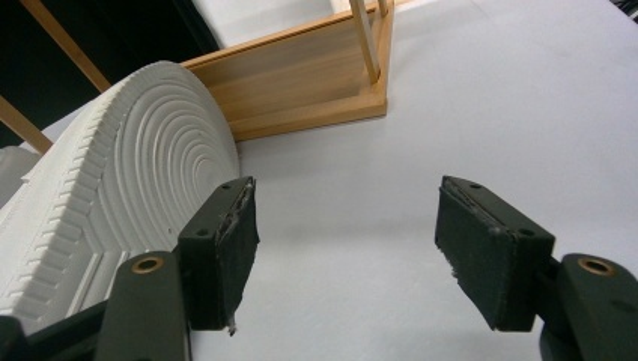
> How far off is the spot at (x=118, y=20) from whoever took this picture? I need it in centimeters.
Depth: 146.0 centimeters.
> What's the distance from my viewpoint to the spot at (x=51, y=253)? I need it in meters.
Approximately 0.110 meters.
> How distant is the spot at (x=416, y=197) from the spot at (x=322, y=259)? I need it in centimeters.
Around 6.3 centimeters.
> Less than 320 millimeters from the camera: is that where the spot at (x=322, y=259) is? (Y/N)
Y
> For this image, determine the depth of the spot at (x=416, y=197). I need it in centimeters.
The spot at (x=416, y=197) sits about 18.6 centimeters away.
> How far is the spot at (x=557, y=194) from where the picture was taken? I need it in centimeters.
It's 15.9 centimeters away.
